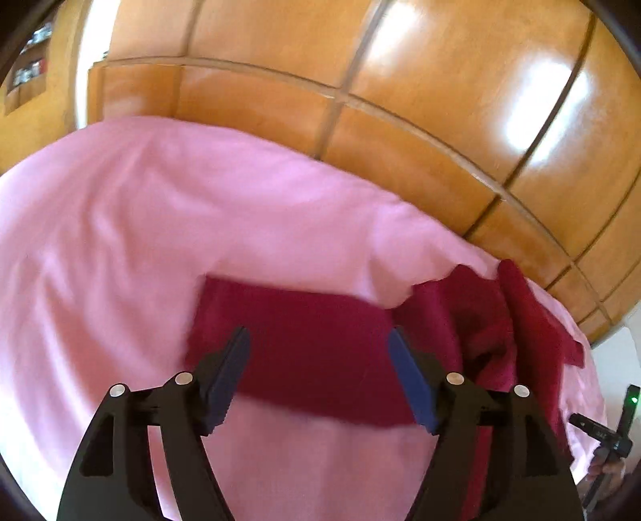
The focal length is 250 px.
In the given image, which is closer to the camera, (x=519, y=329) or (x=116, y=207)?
(x=116, y=207)

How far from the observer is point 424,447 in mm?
163

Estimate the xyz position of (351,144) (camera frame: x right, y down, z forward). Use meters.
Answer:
(0.062, -0.241, 0.451)

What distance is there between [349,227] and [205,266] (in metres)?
0.21

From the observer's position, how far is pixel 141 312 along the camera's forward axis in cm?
17.1

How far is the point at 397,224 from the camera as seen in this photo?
0.40 metres

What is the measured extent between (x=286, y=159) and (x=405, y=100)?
0.822ft

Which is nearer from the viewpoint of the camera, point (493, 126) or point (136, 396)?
point (136, 396)

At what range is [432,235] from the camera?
42.3 cm

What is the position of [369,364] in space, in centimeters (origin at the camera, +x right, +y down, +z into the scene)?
(4.4, 8.9, 20.5)

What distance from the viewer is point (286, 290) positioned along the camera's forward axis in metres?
0.23

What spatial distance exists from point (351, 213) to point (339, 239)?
7.0 cm

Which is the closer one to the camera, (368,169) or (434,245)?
(434,245)

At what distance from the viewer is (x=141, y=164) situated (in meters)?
0.28

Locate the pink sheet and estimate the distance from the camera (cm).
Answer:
(160,221), 24.1 cm

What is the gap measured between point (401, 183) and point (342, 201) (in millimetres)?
178

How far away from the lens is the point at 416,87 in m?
0.34

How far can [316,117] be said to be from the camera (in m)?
0.43

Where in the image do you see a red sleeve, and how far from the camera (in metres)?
(313, 341), 0.207 metres
